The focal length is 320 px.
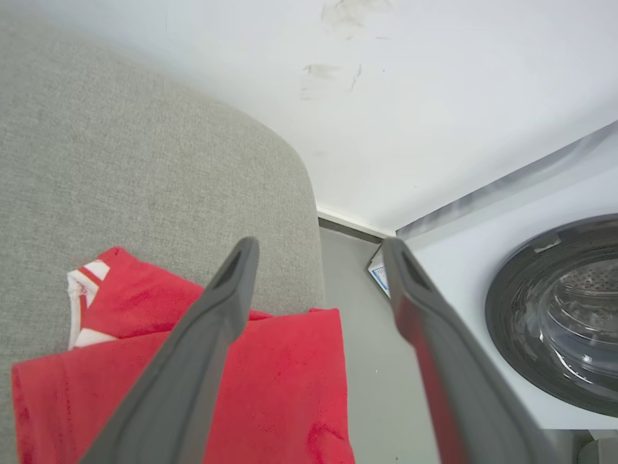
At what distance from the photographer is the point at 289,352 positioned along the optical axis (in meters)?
0.24

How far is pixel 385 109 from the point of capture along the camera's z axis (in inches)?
20.70

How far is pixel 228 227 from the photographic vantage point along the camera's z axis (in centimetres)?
26.6

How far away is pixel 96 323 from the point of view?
167 mm

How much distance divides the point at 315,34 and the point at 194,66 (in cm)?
17.4

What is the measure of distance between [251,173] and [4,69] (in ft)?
0.63

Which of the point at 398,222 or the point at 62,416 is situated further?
the point at 398,222

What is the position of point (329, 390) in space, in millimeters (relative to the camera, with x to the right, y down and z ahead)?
(16, 121, 241)

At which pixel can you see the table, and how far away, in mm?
[67,160], 208 mm

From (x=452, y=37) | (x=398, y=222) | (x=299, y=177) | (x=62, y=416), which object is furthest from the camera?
(x=398, y=222)

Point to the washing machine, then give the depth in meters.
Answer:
(615, 315), 0.595 meters

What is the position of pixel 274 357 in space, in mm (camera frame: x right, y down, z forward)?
(-24, 90, 226)

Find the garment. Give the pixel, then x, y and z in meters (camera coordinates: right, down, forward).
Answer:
(285, 387), at (-0.016, 0.108, 0.221)

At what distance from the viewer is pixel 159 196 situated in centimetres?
23.8

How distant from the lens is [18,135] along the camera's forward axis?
7.70 inches

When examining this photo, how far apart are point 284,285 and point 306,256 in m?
0.05

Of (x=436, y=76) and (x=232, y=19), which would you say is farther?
(x=436, y=76)

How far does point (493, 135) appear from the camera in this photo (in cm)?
59.0

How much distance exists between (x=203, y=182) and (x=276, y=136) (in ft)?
0.48

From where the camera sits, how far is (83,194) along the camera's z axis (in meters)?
0.20
